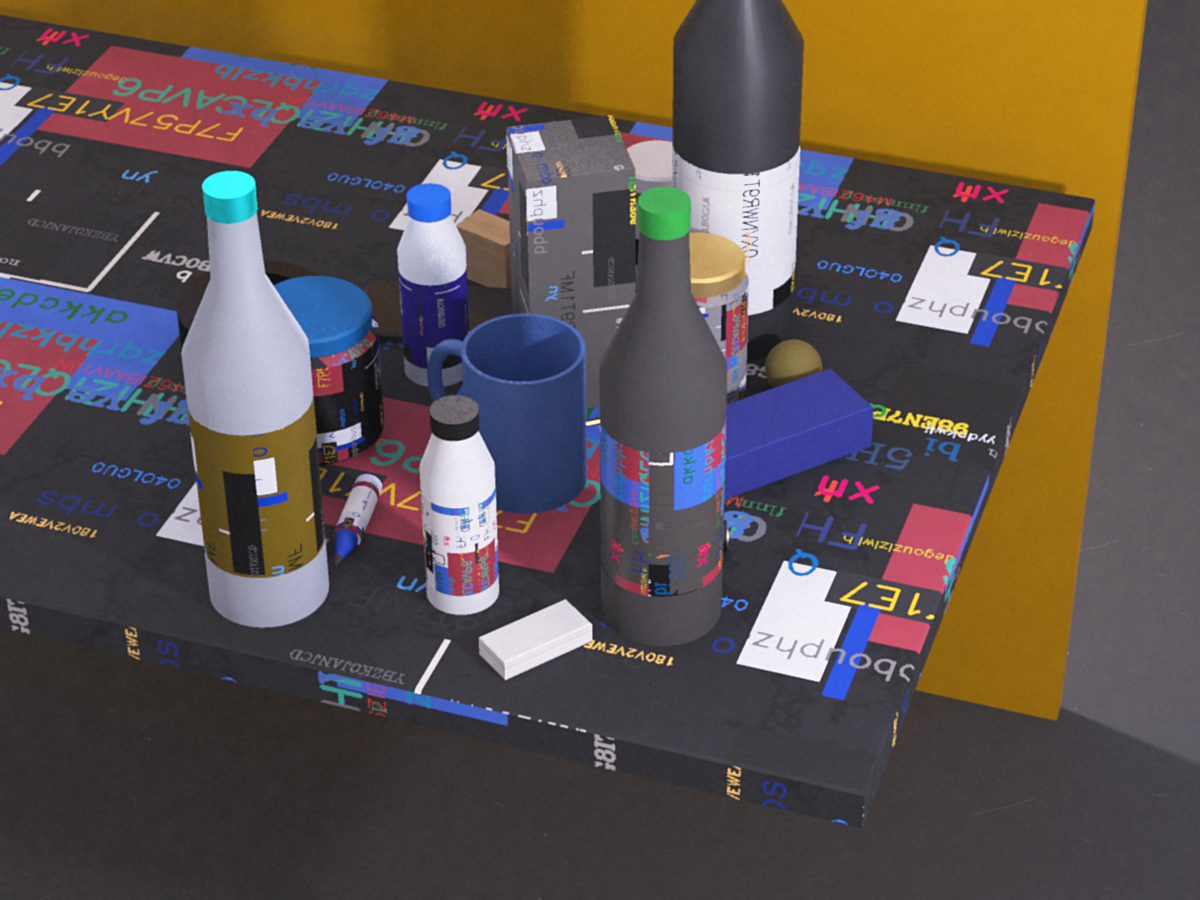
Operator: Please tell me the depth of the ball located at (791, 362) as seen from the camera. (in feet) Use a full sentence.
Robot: From where the picture was taken, the ball located at (791, 362) is about 6.3ft away.
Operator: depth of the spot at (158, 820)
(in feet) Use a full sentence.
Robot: From the viewpoint of this photo, the spot at (158, 820) is 8.1ft away.
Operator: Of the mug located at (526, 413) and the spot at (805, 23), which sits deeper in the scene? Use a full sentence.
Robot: Out of the mug located at (526, 413) and the spot at (805, 23), the one further from the camera is the spot at (805, 23).
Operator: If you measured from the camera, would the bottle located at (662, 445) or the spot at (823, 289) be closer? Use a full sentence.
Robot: Between the bottle located at (662, 445) and the spot at (823, 289), the lens is nearest to the bottle located at (662, 445).
